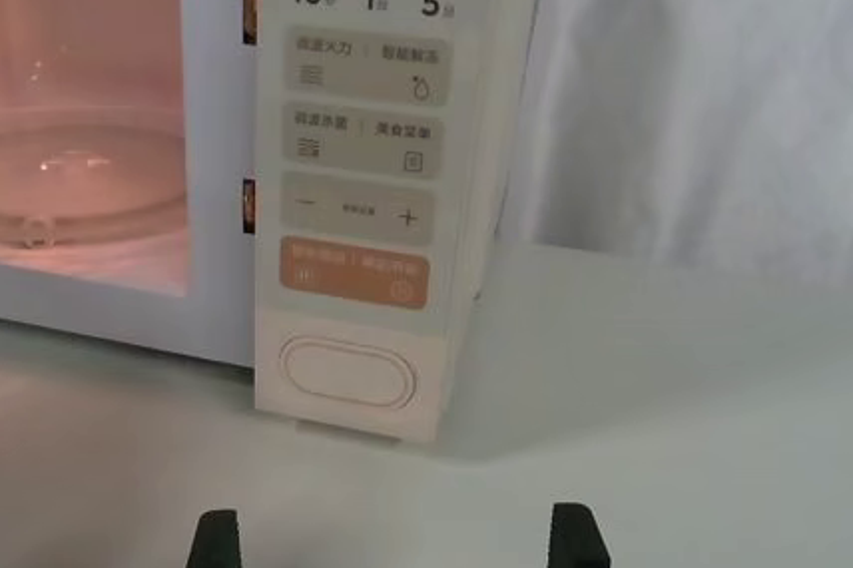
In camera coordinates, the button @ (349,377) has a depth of 32.7cm.
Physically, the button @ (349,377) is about 5.8cm in length.
